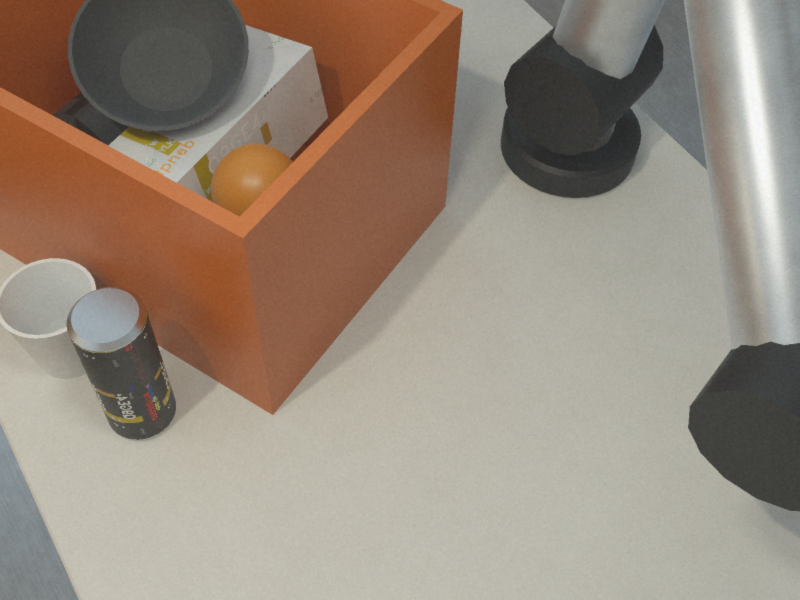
The distance from the camera to the cup seen at x=45, y=311 is 79 centimetres.
Going straight from the point at x=394, y=585 to the point at x=676, y=56 covers 172 centimetres.
Measured from the camera, the point at x=676, y=56 is 213 centimetres away.
From where the picture was taken, the bowl seen at x=158, y=59 is about 76 centimetres away.
The point at x=126, y=91 sits deeper in the scene than the point at x=764, y=191, by 17 centimetres.
